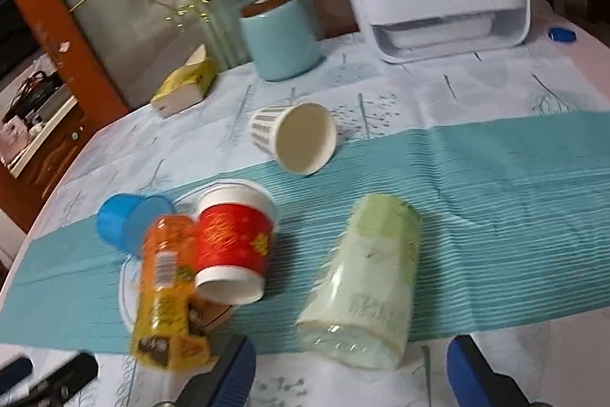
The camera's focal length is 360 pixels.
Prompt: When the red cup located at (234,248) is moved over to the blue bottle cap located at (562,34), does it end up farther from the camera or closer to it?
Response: farther

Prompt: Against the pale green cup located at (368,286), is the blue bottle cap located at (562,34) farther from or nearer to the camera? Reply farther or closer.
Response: farther

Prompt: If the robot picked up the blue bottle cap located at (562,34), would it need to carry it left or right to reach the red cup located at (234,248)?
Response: left

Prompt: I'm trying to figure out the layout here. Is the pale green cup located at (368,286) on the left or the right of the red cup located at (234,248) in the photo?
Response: right

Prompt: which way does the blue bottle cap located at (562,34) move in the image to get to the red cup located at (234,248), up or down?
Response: down

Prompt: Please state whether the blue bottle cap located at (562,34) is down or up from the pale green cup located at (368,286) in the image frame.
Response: up

